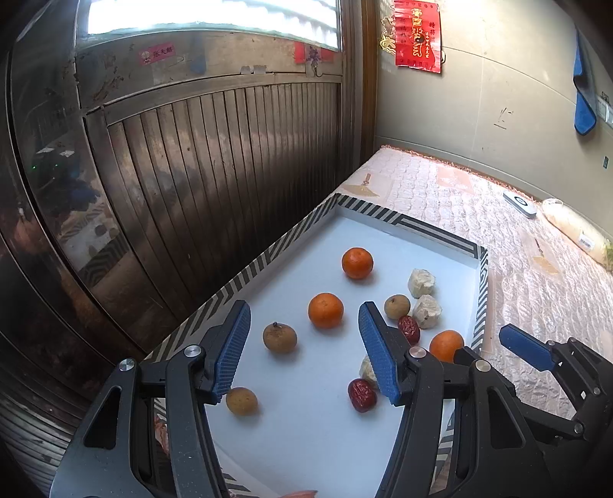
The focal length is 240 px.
Prompt: Across, is the orange at (324, 307) bigger than 1.4 centimetres? Answer yes or no.
Response: Yes

Prompt: How far is the brown round fruit at (279, 336) from the orange at (324, 307) in centimetres?
Response: 4.5 centimetres

Prompt: Compute the depth of the brown round fruit at (279, 336) in camera coordinates. (Unit: centimetres)
Response: 17.7 centimetres

